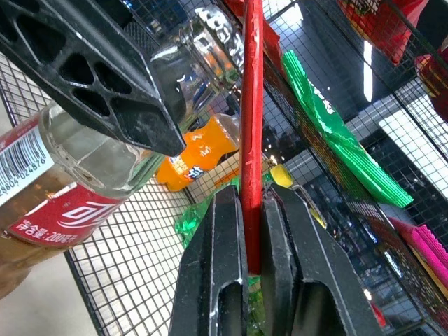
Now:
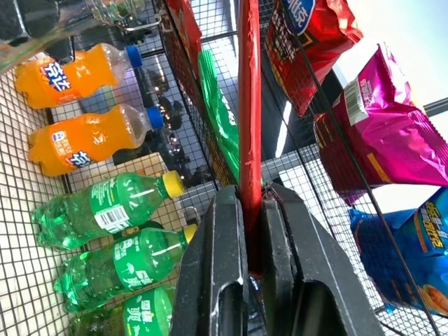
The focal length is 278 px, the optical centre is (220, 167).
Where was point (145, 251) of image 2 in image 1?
hidden
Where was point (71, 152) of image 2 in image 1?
[187, 169]
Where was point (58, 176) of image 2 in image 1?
[181, 190]
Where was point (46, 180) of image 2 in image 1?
[174, 196]
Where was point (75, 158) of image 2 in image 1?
[191, 173]
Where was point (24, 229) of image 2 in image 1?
[173, 241]
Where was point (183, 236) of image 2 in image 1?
hidden
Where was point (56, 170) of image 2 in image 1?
[179, 185]
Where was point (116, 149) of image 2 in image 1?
[220, 155]
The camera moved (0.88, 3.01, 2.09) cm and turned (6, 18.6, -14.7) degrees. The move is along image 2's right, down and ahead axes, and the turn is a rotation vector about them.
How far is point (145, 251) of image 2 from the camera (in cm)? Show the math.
Same point in image 1: hidden, so can't triangulate
Depth by eye ≈ 29.1 cm
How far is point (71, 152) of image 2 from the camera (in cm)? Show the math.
Same point in image 1: (187, 169)
Lens distortion: small
With the camera's turn undone = (187, 169) rotated by (-6, -18.6, 14.7) degrees = (85, 178)
Shift in y = 178 - 152 = 26 px
Pixels from centre = 178 - 167 = 11 px
Depth = (focal length · move down - pixels from centre · move ahead) / shift = (278 · 3.01 - 11 · 2.09) / 26 = (836.78 - 22.99) / 26 = 813.79 / 26 = 31.3 cm
